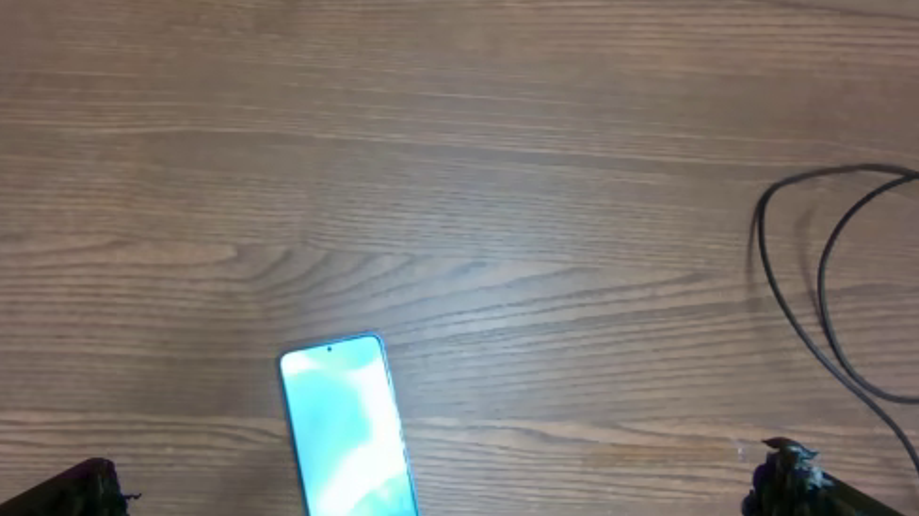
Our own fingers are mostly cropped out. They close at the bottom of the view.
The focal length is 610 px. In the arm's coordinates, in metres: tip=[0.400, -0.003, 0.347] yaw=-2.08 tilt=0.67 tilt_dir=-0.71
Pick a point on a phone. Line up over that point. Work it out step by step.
Phone: pixel (339, 403)
Where the gripper would land: (339, 417)
Offset right in the picture: about 0.000 m
Offset up in the picture: about 0.009 m
Picture right, in the arm's axes = (cos(yaw), sin(yaw)) = (cos(-2.08), sin(-2.08)) = (-0.487, -0.873)
Picture up, in the arm's axes = (-sin(yaw), cos(yaw)) = (0.873, -0.487)
Move = offset right * picture right + offset up * picture up = 0.000 * (-0.487, -0.873) + 0.009 * (0.873, -0.487) = (0.008, -0.004) m
Goal = tip + move = (0.400, -0.003) + (0.008, -0.004) = (0.408, -0.007) m
Distance to move = sqrt(0.008^2 + (-0.004)^2) = 0.009 m
Already lined up (within 0.02 m)? 0.009 < 0.02, so yes
